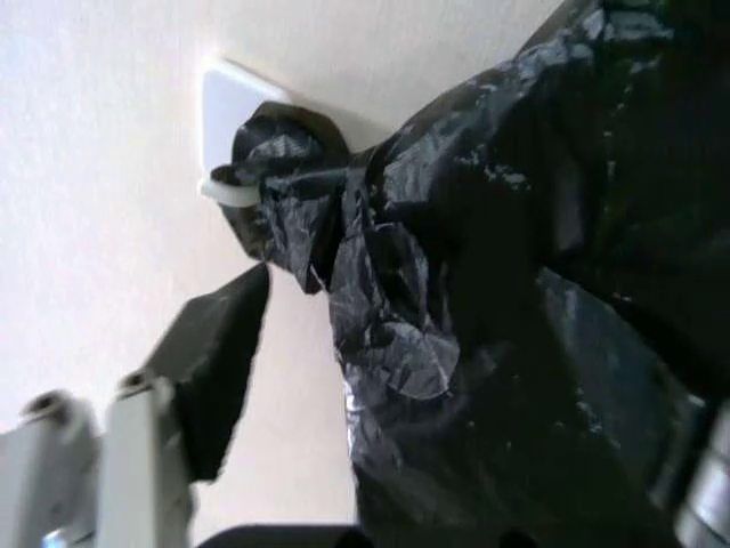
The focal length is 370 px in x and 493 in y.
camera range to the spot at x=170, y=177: 21.0 centimeters.
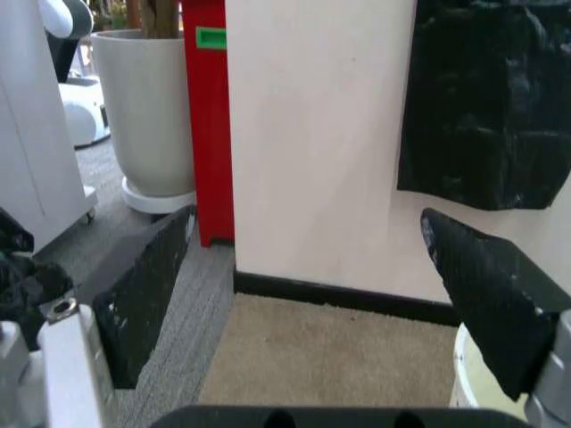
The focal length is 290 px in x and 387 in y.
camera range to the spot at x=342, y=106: 62.8 centimeters.
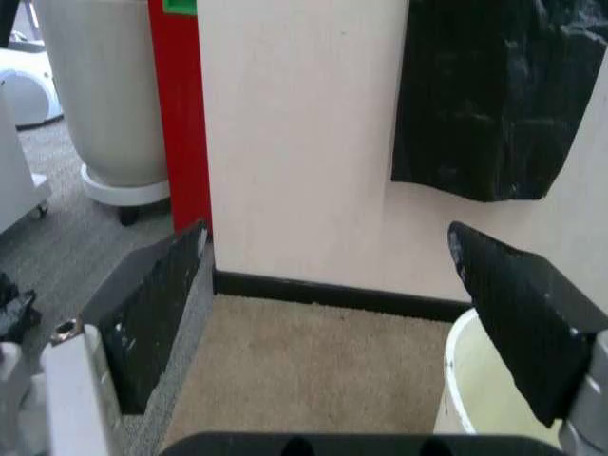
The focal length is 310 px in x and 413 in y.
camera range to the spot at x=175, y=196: 87.2 centimeters.
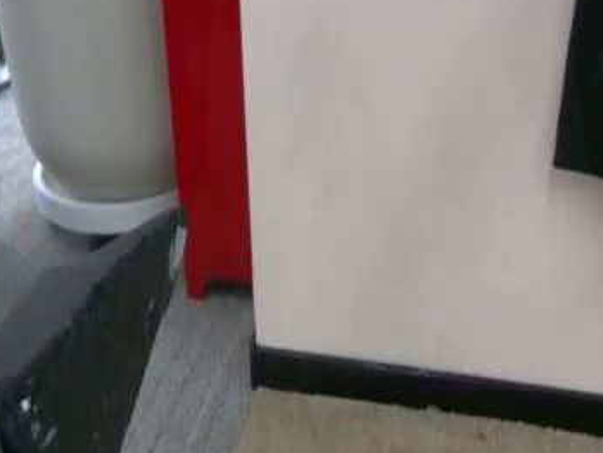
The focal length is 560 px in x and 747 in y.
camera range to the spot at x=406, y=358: 78.5 centimeters.
